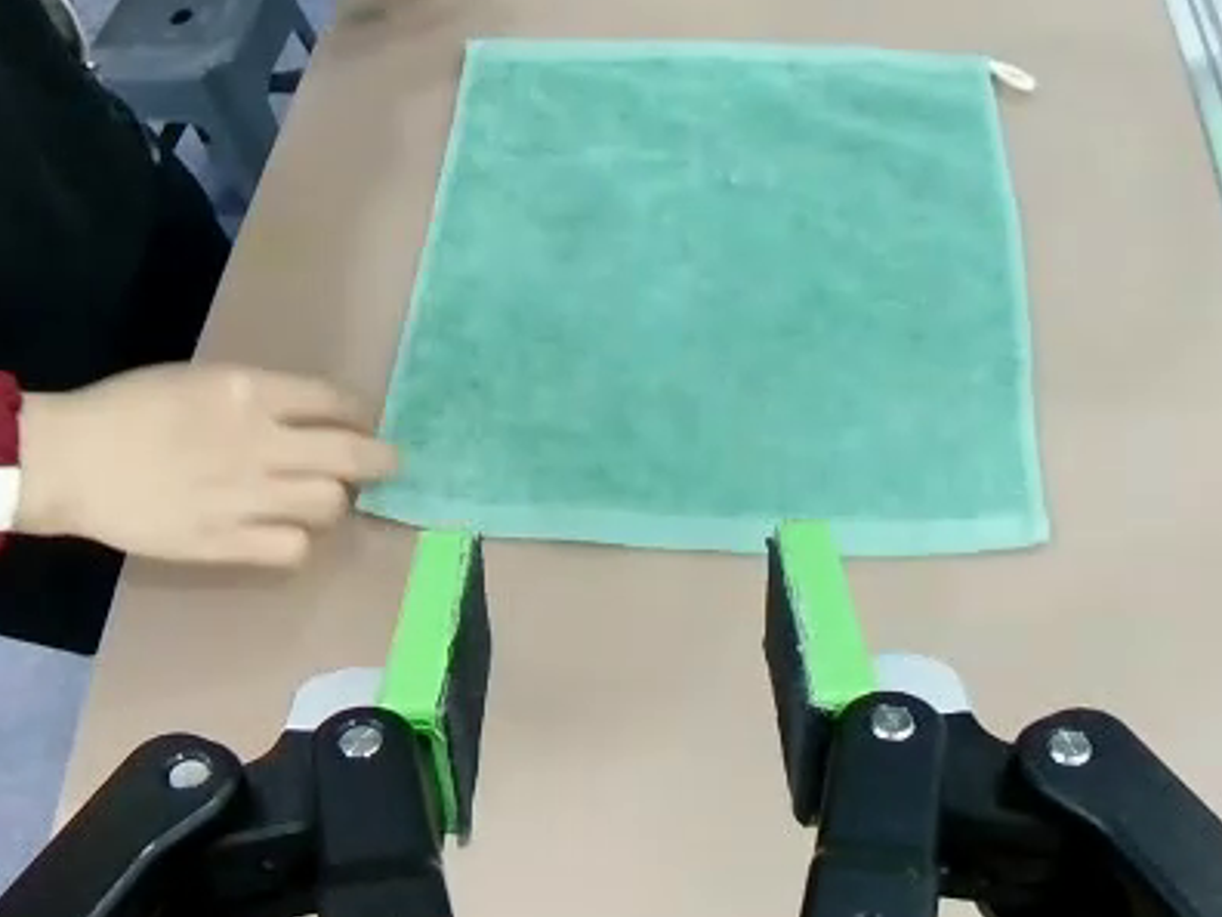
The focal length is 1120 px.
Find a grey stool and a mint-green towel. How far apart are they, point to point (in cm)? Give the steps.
Grey stool: at (189, 41), depth ≈ 147.1 cm
Mint-green towel: at (717, 301), depth ≈ 60.3 cm
Offset in the image plane ≈ 75.3 cm
Depth offset = 147.1 − 60.3 = 86.8 cm
Straight-line distance = √(offset in the image plane² + depth offset²) = √(75.3² + 86.8²) = 114.9 cm
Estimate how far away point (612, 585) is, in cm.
51.7
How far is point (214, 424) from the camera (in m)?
0.475
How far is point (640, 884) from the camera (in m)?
0.435
